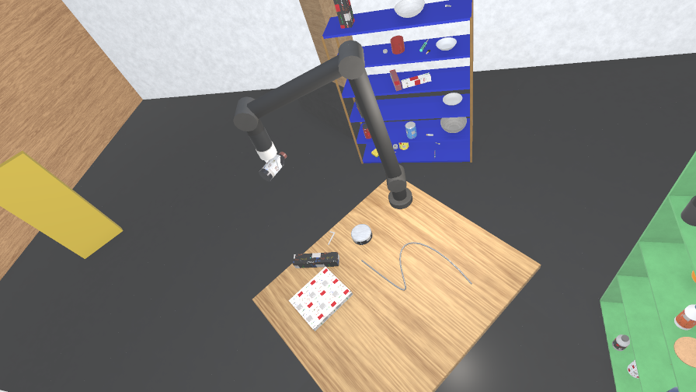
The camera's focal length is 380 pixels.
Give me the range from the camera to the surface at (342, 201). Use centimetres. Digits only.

295

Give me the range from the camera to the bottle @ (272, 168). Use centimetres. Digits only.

142

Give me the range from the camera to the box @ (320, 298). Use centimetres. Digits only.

142

